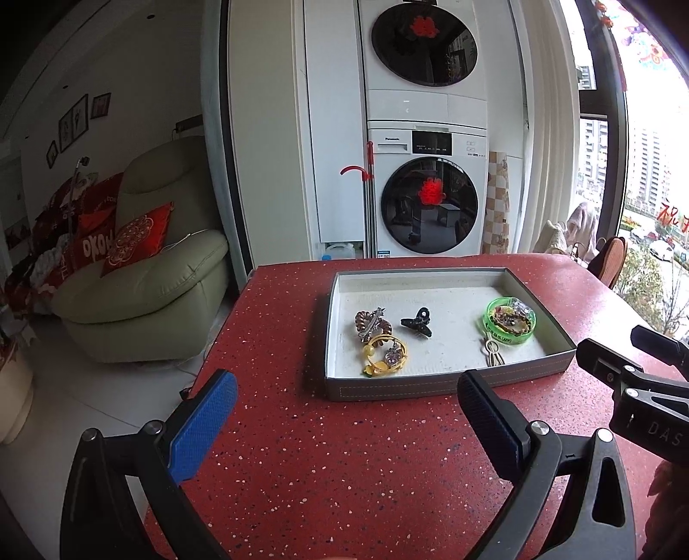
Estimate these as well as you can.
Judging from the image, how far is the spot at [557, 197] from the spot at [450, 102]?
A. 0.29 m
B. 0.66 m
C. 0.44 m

B

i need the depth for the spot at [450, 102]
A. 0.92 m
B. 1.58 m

A

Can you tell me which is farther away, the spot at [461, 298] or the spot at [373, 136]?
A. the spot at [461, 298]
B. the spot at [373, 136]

B

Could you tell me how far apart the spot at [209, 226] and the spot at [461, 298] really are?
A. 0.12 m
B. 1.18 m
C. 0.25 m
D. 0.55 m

B

